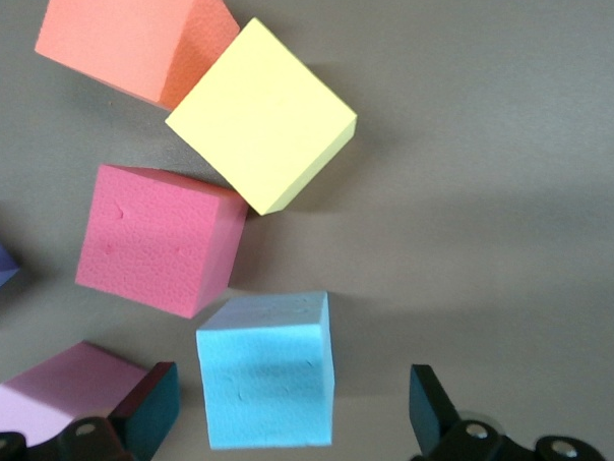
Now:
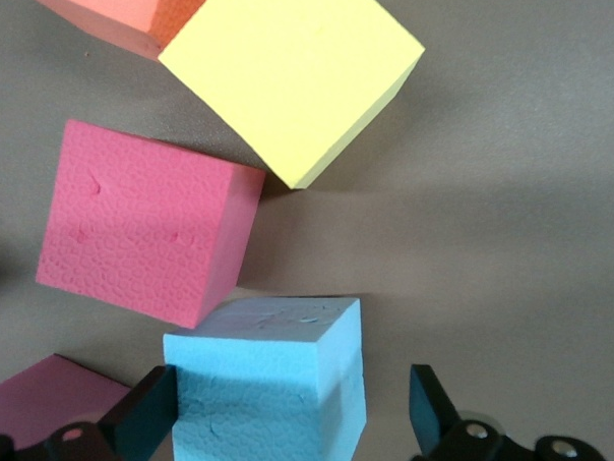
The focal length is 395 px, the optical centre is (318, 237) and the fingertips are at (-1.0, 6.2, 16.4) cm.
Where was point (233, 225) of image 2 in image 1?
[223, 240]
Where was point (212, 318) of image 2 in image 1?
[220, 314]
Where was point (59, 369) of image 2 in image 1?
[86, 354]
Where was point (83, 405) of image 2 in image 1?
[106, 383]
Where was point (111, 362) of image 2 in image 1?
[128, 348]
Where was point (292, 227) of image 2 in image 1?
[272, 240]
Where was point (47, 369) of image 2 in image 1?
[77, 354]
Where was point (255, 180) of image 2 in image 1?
[241, 204]
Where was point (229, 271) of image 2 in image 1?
[220, 275]
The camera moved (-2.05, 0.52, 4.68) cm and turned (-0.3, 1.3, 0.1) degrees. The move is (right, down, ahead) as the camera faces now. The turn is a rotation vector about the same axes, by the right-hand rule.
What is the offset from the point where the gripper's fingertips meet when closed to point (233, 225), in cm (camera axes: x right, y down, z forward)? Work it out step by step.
Same point in image 1: (223, 240)
Lens distortion: small
With the camera's turn undone = (223, 240) rotated by (0.3, -1.3, -0.1) degrees = (213, 238)
Shift in x = 213 - 233 = -20 px
Pixels from centre = 213 - 318 = -105 px
Depth = (focal length * move right - pixels from centre * move ahead) / shift = (395 * (-2.05) - (-105) * 4.68) / (-20) = (-809.75 - (-491.4)) / (-20) = -318.35 / (-20) = 15.9 cm
Right of the camera = (x - centre x) * depth / focal length = (233 - 318) * 15.9 / 395 = -3.4 cm
Down from the camera = (y - centre y) * depth / focal length = (225 - 237) * 15.9 / 395 = -0.5 cm
Offset = (right, down, depth) - fingertips = (-3.4, -0.5, 15.9) - (-1.0, 6.2, 16.4) = (-2.4, -6.7, -0.5) cm
Between the fingers? no
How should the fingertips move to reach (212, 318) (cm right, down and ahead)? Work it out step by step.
Same point in image 1: (220, 314)
Lens distortion: small
With the camera's turn undone = (220, 314) rotated by (0.3, -1.3, -0.1) degrees = (211, 312)
Shift in y = 312 - 318 = -6 px, too small to triangulate
Estimated depth: about 16.5 cm
Right of the camera = (x - centre x) * depth / focal length = (212 - 318) * 16.5 / 395 = -4.4 cm
Down from the camera = (y - centre y) * depth / focal length = (318 - 237) * 16.5 / 395 = 3.4 cm
Offset = (right, down, depth) - fingertips = (-4.4, 3.4, 16.5) - (-1.0, 6.2, 16.4) = (-3.4, -2.8, 0.1) cm
Between the fingers? no
